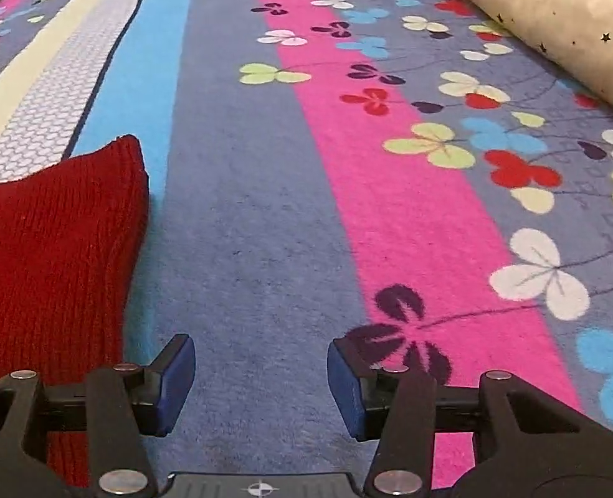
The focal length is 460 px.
**Based on this photo, what's the distance between the spot at (218, 424) and the spot at (388, 263) in cm?**
14.0 centimetres

**depth check: the spot at (550, 194) beyond the spot at (365, 308)? (Y/N)**
Y

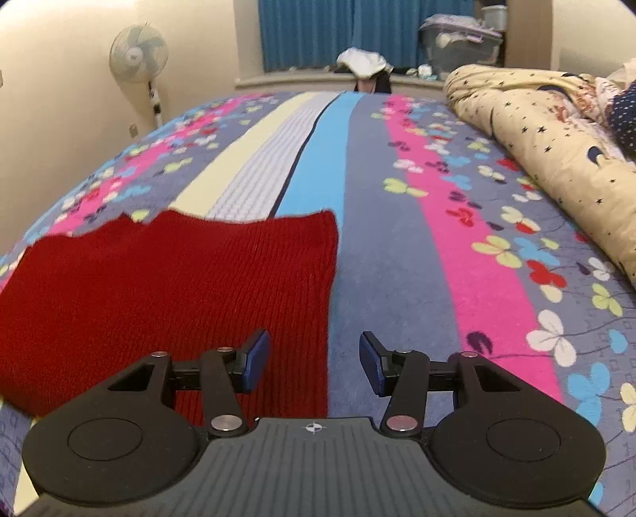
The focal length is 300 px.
**Based on this photo, what's the distance between the spot at (74, 135) and the spot at (549, 146) in cm?**
216.6 centimetres

**depth check: the spot at (199, 119) beyond the spot at (74, 135)? (Y/N)**
N

